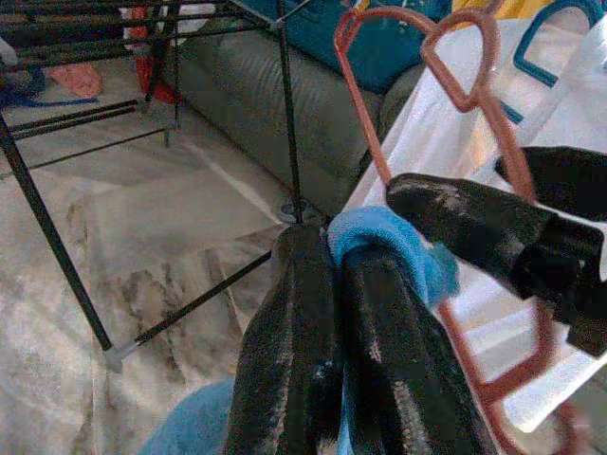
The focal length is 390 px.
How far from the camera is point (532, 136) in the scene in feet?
1.160

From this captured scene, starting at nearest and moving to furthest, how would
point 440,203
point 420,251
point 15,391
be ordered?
point 420,251 → point 440,203 → point 15,391

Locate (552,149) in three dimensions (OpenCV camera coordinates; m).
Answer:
(0.095, -0.030, 0.148)

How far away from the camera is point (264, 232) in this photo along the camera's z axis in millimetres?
1057

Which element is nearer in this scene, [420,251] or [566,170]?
[420,251]

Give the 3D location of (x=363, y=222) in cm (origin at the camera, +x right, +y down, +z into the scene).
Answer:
(1.2, -0.1, 8.3)

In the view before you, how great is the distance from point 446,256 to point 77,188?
43.91 inches

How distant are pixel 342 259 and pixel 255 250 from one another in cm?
93.9

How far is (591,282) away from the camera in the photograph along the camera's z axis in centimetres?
10.2

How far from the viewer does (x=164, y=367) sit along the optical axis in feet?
2.494

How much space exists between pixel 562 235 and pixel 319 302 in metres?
0.080

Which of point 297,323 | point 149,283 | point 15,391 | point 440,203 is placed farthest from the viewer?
point 149,283

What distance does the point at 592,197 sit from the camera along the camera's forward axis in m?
0.142

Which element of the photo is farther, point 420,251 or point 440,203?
point 440,203

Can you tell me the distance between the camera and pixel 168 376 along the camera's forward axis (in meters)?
0.749

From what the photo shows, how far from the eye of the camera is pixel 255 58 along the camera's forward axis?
975mm

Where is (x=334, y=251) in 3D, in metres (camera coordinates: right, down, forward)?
(0.006, 0.005, 0.083)

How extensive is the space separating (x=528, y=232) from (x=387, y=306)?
6.3 cm

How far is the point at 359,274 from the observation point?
73mm

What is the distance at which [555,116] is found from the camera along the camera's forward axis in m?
0.342

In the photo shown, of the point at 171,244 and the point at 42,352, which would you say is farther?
the point at 171,244

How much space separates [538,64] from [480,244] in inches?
12.89

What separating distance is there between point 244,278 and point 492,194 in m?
0.861
